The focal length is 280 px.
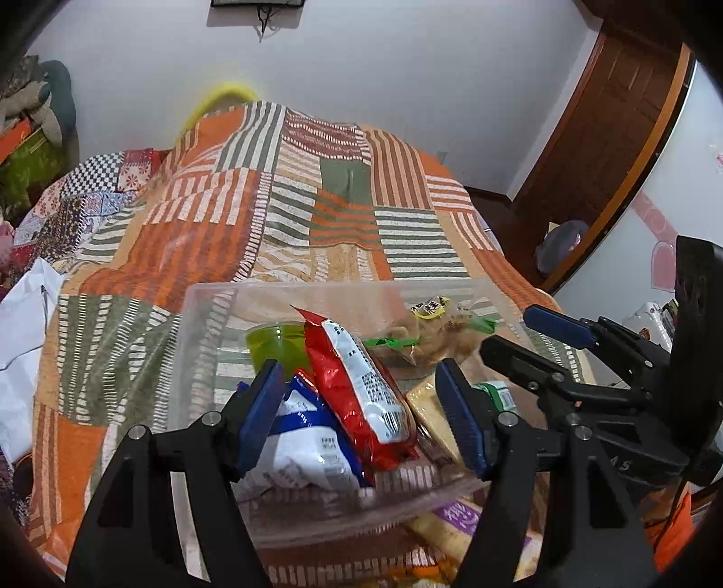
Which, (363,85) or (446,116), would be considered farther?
(446,116)

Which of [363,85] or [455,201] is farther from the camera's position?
[363,85]

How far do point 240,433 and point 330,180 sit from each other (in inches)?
18.17

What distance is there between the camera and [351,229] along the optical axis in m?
0.45

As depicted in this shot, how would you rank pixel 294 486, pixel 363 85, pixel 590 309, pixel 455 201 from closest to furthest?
pixel 294 486 < pixel 455 201 < pixel 590 309 < pixel 363 85

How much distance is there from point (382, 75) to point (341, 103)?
0.26m

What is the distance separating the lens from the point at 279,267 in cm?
31.5

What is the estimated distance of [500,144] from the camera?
1.63m

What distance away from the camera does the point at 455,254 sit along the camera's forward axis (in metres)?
0.44

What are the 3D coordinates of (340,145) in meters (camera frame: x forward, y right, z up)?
(0.534, -0.047, 0.314)

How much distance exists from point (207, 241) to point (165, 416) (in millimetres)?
225

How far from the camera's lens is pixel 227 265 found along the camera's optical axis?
30.6cm

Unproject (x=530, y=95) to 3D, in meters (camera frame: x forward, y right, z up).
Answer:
(1.288, 1.157, 1.358)

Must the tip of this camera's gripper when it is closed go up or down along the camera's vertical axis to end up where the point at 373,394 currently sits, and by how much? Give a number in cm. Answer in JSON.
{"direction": "down", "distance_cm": 2.2}

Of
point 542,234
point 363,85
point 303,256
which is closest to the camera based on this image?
point 303,256

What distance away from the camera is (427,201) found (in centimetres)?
52.6

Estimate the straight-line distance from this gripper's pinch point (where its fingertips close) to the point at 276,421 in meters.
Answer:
0.06

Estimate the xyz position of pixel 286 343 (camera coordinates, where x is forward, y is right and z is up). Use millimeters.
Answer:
(187, -53, -35)

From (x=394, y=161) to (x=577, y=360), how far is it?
51.5 cm

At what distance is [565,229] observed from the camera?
137.1 cm

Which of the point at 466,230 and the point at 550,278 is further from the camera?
the point at 550,278

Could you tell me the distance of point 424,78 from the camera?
3.745ft

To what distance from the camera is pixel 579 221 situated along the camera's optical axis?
1.33 metres

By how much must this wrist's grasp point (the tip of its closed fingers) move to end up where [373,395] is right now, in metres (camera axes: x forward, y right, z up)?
(0.017, 0.006, -0.022)

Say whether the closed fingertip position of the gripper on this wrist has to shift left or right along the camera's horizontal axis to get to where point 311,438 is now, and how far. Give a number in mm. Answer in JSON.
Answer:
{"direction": "left", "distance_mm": 27}

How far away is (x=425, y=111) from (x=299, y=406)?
1.66 metres

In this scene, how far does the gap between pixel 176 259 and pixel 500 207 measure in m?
2.30
